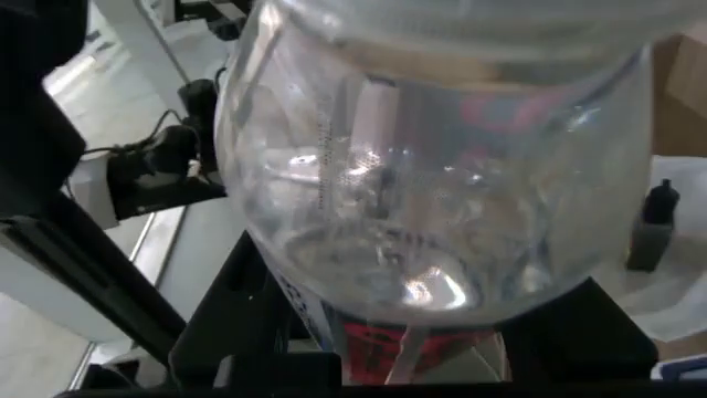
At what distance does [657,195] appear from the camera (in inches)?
17.80

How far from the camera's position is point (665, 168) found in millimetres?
469

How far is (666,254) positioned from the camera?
479mm

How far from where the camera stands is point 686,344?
41.9 centimetres

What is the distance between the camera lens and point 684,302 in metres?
0.431
